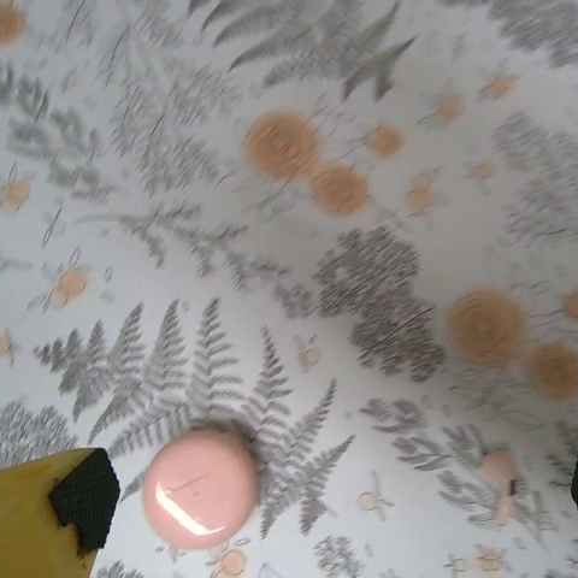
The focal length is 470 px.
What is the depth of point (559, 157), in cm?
26.9
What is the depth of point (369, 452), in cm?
22.7
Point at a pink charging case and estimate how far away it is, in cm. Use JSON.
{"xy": [199, 490], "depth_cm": 20.1}
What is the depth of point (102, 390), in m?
0.225
